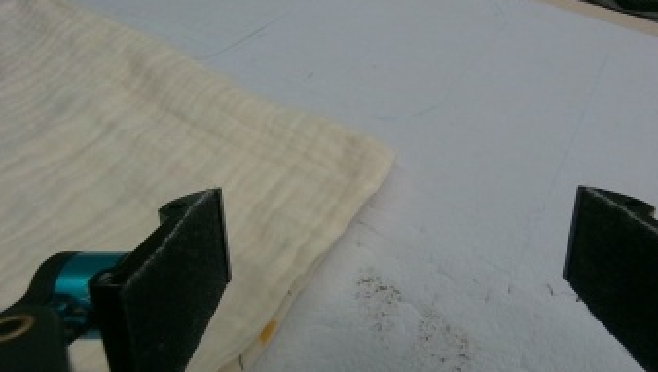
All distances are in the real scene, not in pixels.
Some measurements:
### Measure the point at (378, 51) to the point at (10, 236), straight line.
21.6 cm.

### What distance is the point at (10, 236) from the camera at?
17.7 cm.

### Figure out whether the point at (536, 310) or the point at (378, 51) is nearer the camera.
The point at (536, 310).

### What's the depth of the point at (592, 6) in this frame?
33.7 cm.

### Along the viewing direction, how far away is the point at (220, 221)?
10.1 cm.

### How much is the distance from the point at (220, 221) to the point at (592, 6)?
37.2 cm.

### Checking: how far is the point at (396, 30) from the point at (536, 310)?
20.9 cm.

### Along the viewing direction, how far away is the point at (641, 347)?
7.3 cm.

